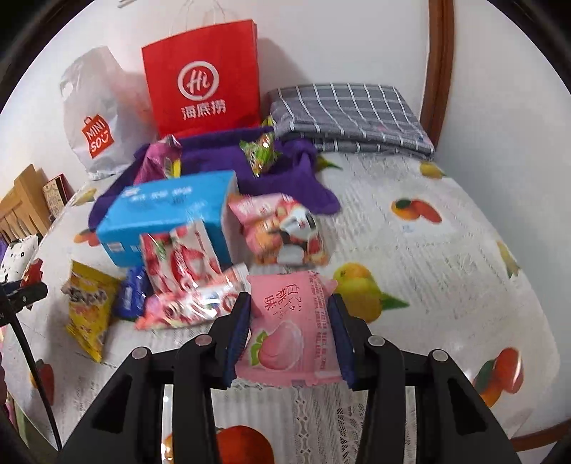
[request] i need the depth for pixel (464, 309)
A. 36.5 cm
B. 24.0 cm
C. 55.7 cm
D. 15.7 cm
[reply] D. 15.7 cm
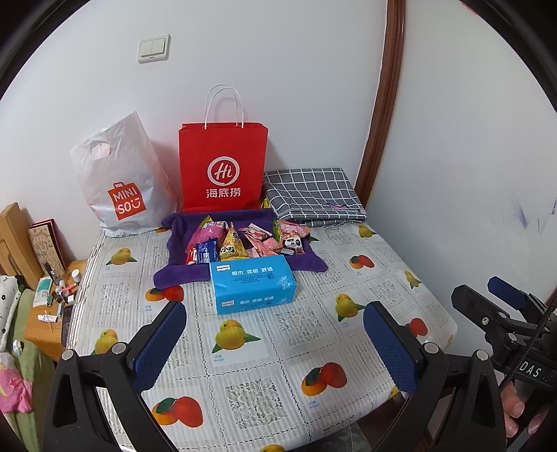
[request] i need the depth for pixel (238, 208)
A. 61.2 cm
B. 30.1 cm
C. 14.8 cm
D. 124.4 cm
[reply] A. 61.2 cm
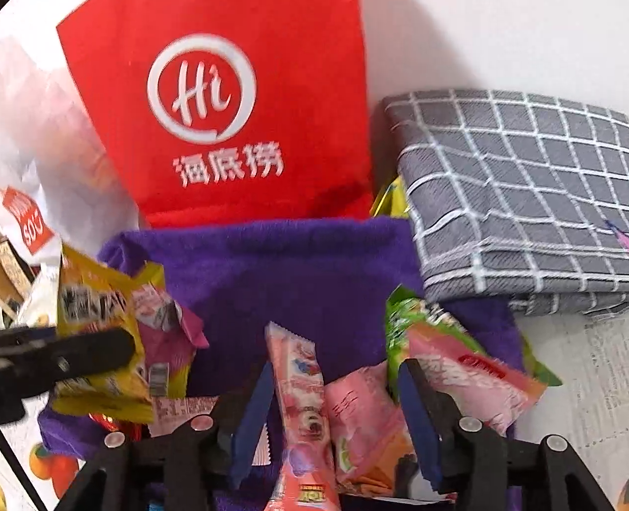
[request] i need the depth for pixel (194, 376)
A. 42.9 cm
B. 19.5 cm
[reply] B. 19.5 cm
